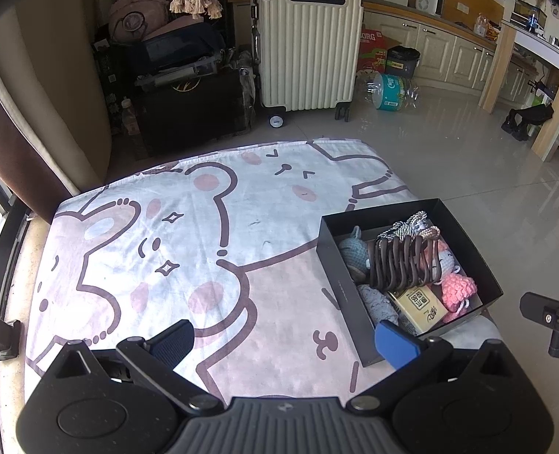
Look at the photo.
Depth of the point at column 399, row 314 from the viewer (cm)?
30.0 cm

camera to the point at column 75, row 280 distance pls
Give it in cm.
35.2 cm

Quick one: depth of the point at column 291, row 120 (cm)?
99.4 cm

What depth would a depth sensor at the camera report for the point at column 287, row 62 (cm)?
80.2 cm

